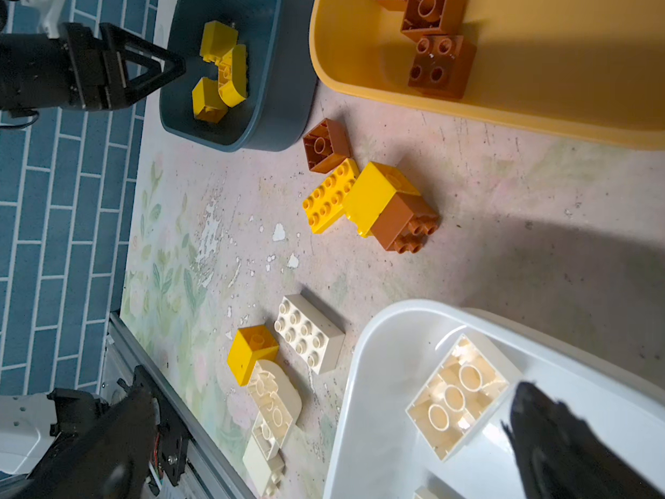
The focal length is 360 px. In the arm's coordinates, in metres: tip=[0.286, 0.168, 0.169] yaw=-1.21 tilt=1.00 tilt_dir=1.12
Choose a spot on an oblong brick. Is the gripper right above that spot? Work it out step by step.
Oblong brick: at (329, 194)
Spot straight below the gripper: (529, 333)
Offset right in the image ≈ -0.144 m
Offset up in the image ≈ 0.092 m
Image right, in the arm's axes = (cos(yaw), sin(yaw)) = (cos(-1.21), sin(-1.21)) = (0.353, -0.936)
Image up, in the arm's axes = (-sin(yaw), cos(yaw)) = (0.936, 0.353)
Move = offset right · image right + offset up · image up = -0.144 · (0.353, -0.936) + 0.092 · (0.936, 0.353) = (0.035, 0.167) m
Goal = tip + move = (0.286, 0.168) + (0.035, 0.167) = (0.321, 0.335) m
Distance to move = √(0.035² + 0.167²) = 0.171 m
Lined up (within 0.02 m)? 0.171 ≥ 0.02, so no
